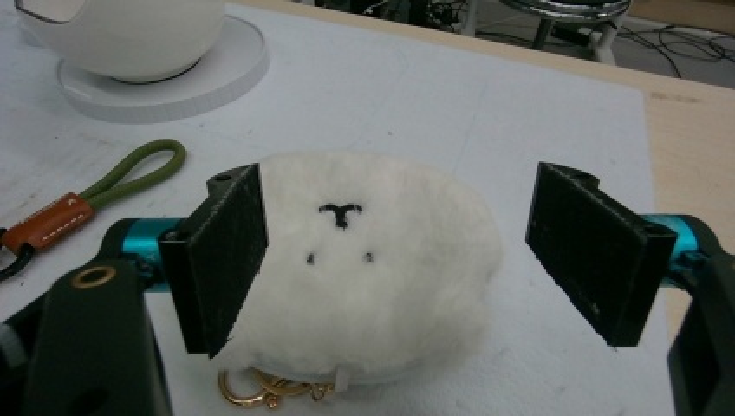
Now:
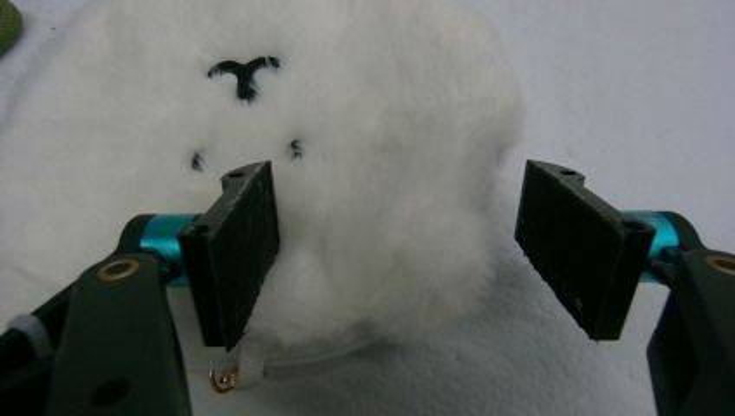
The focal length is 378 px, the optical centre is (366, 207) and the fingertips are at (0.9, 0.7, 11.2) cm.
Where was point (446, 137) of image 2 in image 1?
[465, 260]
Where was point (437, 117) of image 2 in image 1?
[458, 248]
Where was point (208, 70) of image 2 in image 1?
[319, 208]
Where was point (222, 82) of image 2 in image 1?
[327, 216]
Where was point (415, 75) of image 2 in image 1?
[442, 223]
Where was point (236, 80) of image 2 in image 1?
[335, 215]
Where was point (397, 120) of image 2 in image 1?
[432, 247]
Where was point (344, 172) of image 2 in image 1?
[399, 273]
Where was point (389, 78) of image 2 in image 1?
[426, 223]
